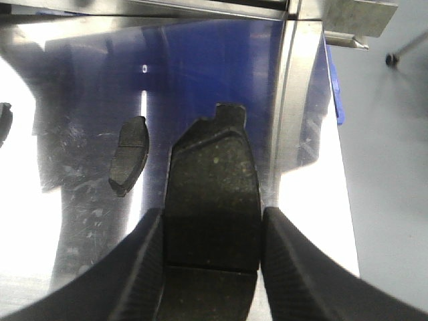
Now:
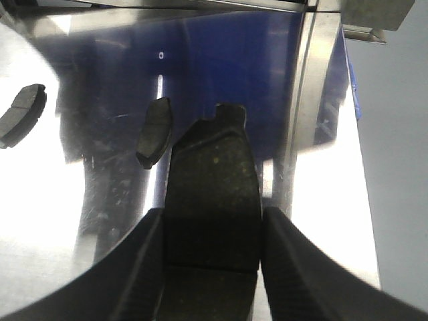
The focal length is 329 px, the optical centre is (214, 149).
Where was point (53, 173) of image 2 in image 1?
[19, 203]
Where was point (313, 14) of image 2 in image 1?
[295, 22]
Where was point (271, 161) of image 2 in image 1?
hidden
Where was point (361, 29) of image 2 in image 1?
[343, 36]
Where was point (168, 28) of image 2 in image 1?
[144, 38]
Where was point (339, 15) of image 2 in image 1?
[320, 23]
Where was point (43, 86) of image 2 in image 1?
[9, 105]
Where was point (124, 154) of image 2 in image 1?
[96, 180]
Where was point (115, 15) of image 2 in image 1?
[88, 23]
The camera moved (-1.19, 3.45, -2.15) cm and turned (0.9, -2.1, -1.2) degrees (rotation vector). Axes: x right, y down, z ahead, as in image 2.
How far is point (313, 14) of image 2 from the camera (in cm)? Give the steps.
Match in image 1: (295, 22)
Lens distortion: small
Corrected for the turn = (295, 22) rotated by (-0.9, 2.1, 1.2) degrees = (310, 29)
Disparity in y = 29 − 14 = 15 px
Pixels from centre = 29 − 149 = -120 px
Depth = (focal length × move down − pixels from centre × move ahead) ÷ disparity = (329 × 3.45 − (-120) × (-2.15)) ÷ 15 = (1135.05 − 258) ÷ 15 = 877.05 ÷ 15 = 58.5 cm
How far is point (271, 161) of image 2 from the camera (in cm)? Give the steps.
Match in image 1: hidden, so can't triangulate
Depth by eye ≈ 40.9 cm
